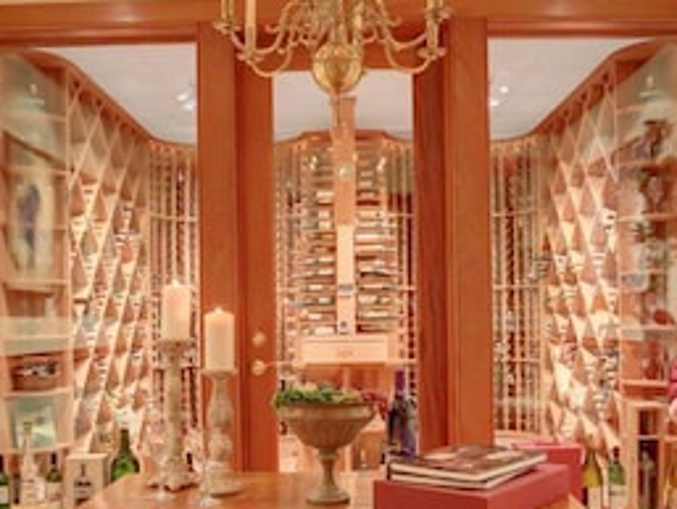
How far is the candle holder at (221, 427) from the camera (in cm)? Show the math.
Edge pixels: (221, 371), (221, 497)
Real size: about 29.6 cm
Apparent size = 497 - 371 = 126 px
Focal length: about 730 px
Depth = focal length * real size / apparent size = 730 * 29.6 / 126 = 171.5 cm
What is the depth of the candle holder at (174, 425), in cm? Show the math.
Edge pixels: (176, 339), (176, 492)
Real size: about 36.1 cm
Apparent size = 492 - 339 = 153 px
Depth = focal length * real size / apparent size = 730 * 36.1 / 153 = 172.2 cm
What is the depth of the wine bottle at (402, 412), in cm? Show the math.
Edge pixels: (403, 367), (403, 457)
Real size: about 33.3 cm
Apparent size = 457 - 367 = 90 px
Depth = focal length * real size / apparent size = 730 * 33.3 / 90 = 270.1 cm
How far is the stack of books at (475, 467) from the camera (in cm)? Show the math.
Edge pixels: (387, 463), (543, 463)
Real size: about 32.5 cm
Apparent size = 543 - 387 = 156 px
Depth = focal length * real size / apparent size = 730 * 32.5 / 156 = 152.1 cm
